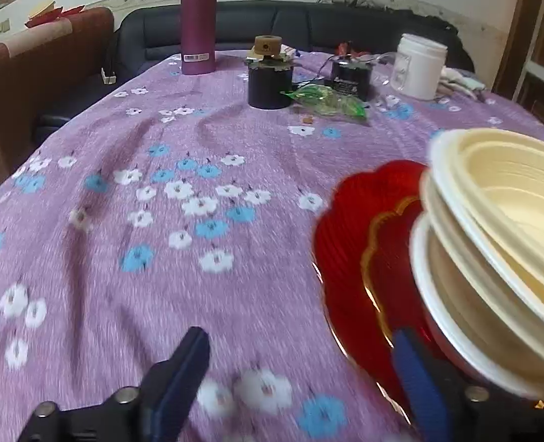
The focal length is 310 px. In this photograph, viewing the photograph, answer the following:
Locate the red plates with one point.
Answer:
(353, 262)

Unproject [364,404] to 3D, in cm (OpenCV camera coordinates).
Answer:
(4.4, 8.9, 12.7)

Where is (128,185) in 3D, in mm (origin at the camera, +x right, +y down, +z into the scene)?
(-125, -33, 250)

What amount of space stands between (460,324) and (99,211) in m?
0.250

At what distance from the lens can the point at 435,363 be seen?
0.248ft

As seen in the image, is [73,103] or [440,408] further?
[73,103]

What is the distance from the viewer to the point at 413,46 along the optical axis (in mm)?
418

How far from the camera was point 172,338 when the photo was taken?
15.1 cm

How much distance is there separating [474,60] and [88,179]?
6.528ft

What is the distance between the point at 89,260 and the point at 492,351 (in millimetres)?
231

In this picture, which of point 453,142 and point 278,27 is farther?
point 278,27

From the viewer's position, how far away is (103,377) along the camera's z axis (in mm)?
128

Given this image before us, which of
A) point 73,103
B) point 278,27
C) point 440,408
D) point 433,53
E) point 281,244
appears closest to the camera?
point 440,408

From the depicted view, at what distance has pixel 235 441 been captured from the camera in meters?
0.112

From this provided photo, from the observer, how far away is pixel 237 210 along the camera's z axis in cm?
23.1

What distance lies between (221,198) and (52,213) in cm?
14.7

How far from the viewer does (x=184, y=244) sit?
20.3cm

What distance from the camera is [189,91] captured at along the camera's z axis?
0.431 meters
